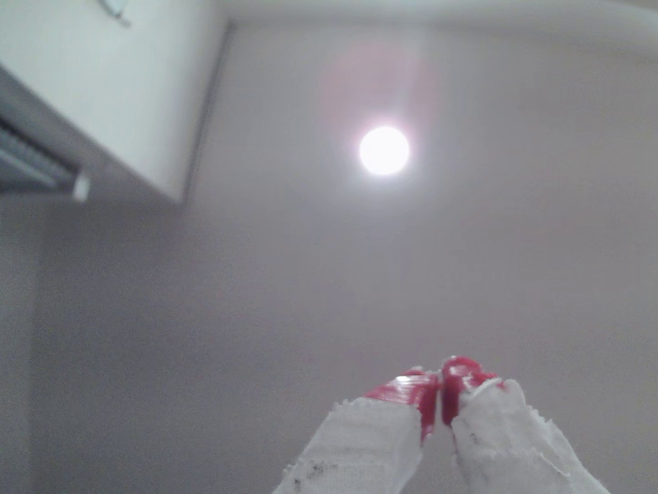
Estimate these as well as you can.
Measured in 3D, the distance from the ceiling near (x=550, y=285) to the point at (x=521, y=273) is 0.3 feet.
The distance between the camera and the point at (x=588, y=194) comes out to 5.4 feet.
Seen from the camera, the point at (x=521, y=273) lies at a depth of 5.3 feet.
Looking through the camera, the ceiling near (x=550, y=285) is about 5.3 feet away.
